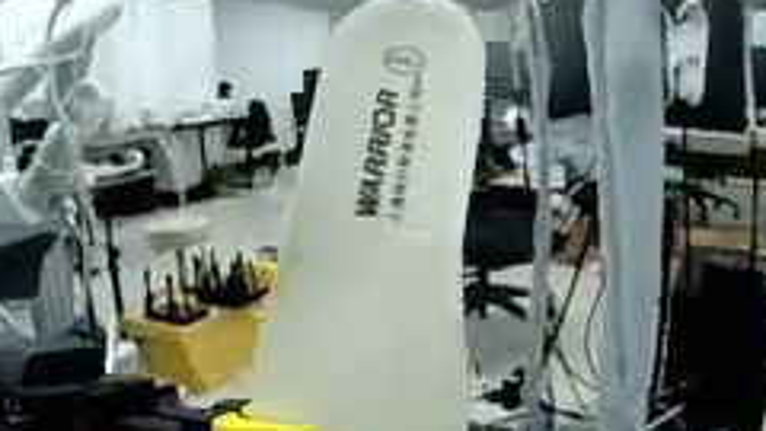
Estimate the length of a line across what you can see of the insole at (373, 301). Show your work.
True size ≈ 7.2 cm
Endpoints: (274, 297), (462, 306)
Size in the image = √((462 - 274)² + (306 - 297)²) = 188 px
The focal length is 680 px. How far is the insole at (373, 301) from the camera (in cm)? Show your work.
Depth = focal length · true size / size in the image = 680 · 7.2 / 188 = 26.0 cm
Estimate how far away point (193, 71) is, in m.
6.15
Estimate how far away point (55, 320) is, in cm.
192.7
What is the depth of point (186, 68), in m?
6.07
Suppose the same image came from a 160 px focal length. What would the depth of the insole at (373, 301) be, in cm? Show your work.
Depth = focal length · true size / size in the image = 160 · 7.2 / 188 = 6.1 cm
